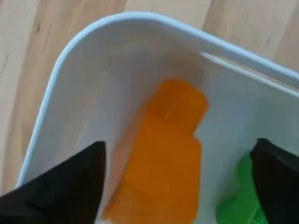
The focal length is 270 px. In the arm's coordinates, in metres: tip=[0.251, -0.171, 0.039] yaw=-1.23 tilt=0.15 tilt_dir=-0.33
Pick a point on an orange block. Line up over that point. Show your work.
Orange block: at (162, 159)
Where the gripper would land: (176, 149)
Error right in the picture ≈ -0.006 m
Error up in the picture ≈ -0.003 m
Picture right, in the arm's axes = (cos(yaw), sin(yaw)) = (cos(-1.23), sin(-1.23)) = (0.334, -0.942)
Picture up, in the arm's axes = (-sin(yaw), cos(yaw)) = (0.942, 0.334)
Move = error right × picture right + error up × picture up = -0.006 × (0.334, -0.942) + (-0.003) × (0.942, 0.334) = (-0.005, 0.005) m
New position = tip + move = (0.251, -0.171) + (-0.005, 0.005) = (0.246, -0.166) m
Distance to move = √((-0.005)² + 0.005²) = 0.007 m
Lined up before the move (within 0.02 m)? 0.007 < 0.02, so yes
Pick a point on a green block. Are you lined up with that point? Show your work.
Green block: at (246, 210)
Where the gripper would land: (176, 149)
Error right in the picture ≈ 0.038 m
Error up in the picture ≈ -0.041 m
Picture right, in the arm's axes = (cos(yaw), sin(yaw)) = (cos(-1.23), sin(-1.23)) = (0.334, -0.942)
Picture up, in the arm's axes = (-sin(yaw), cos(yaw)) = (0.942, 0.334)
Move = error right × picture right + error up × picture up = 0.038 × (0.334, -0.942) + (-0.041) × (0.942, 0.334) = (-0.026, -0.049) m
New position = tip + move = (0.251, -0.171) + (-0.026, -0.049) = (0.225, -0.220) m
Distance to move = √((-0.026)² + (-0.049)²) = 0.055 m
Lined up (within 0.02 m)? 0.055 ≥ 0.02, so no
